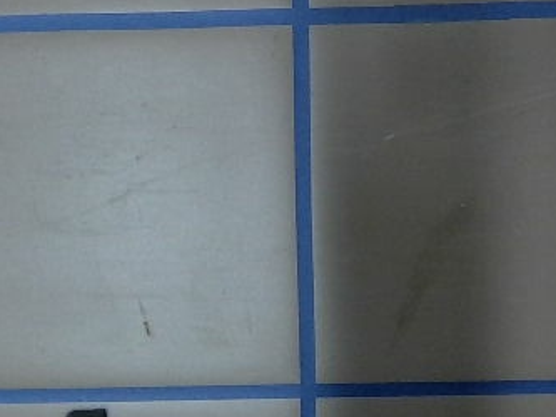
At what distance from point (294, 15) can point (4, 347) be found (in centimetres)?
28.5

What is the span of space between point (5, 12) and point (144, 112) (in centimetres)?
10.1

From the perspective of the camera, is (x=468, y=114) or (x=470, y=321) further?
(x=470, y=321)

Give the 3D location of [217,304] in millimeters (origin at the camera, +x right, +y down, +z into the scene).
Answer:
(-38, 61, 502)

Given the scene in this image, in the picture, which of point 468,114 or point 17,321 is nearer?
point 468,114

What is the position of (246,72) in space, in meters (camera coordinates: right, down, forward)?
(-0.019, -0.082, 0.463)

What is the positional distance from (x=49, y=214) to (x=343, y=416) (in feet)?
0.756

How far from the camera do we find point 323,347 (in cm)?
50.7

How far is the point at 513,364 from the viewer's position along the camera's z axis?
506mm

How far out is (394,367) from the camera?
509 millimetres

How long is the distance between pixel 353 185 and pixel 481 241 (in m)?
0.088

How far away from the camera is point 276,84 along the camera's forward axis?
46.4cm

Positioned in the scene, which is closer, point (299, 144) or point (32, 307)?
point (299, 144)

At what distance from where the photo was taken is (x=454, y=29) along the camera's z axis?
45.1cm

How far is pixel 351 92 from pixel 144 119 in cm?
12.8

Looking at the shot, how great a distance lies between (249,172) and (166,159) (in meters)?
0.052

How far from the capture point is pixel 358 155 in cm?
47.4

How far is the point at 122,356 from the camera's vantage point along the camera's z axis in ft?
1.687

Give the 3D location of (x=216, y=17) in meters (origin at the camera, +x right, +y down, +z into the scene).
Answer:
(-0.037, -0.114, 0.455)

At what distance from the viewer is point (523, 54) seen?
0.453 m

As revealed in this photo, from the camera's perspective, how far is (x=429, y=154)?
0.471 m
